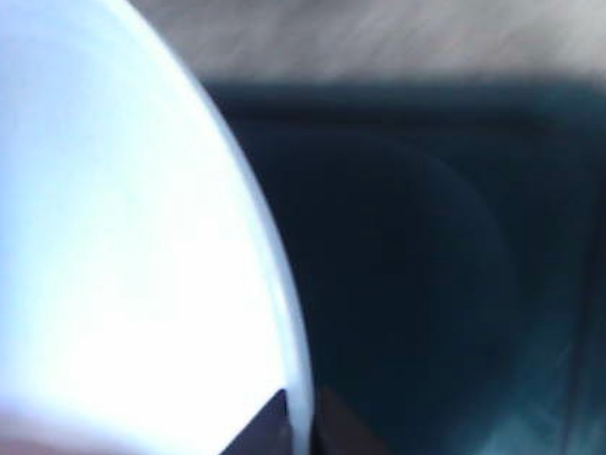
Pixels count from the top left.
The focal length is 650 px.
Comparing the point at (449,111) with the point at (236,375), the object at greater depth is the point at (449,111).
Checking the point at (124,186) against the point at (350,316), the one with less depth is the point at (124,186).
distance from the point at (323,194) to the point at (37,130) is roughly 8.1 centimetres
Out of the point at (37,130) and the point at (323,194), closest to the camera is the point at (37,130).
